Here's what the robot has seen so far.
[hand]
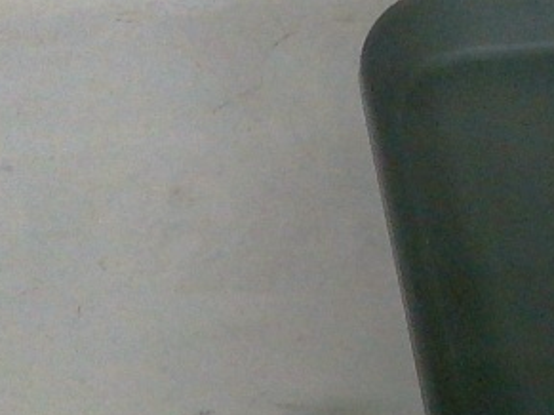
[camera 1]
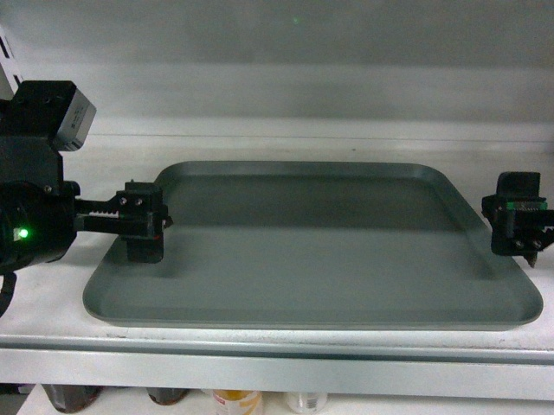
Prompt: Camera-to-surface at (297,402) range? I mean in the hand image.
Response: 131 mm

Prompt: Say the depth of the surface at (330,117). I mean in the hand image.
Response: 180 mm

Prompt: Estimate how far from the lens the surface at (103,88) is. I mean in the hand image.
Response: 191 mm

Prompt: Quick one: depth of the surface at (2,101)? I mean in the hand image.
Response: 190 mm

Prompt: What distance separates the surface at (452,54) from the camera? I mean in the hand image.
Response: 187 mm

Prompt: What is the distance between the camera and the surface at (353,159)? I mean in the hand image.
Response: 170 mm

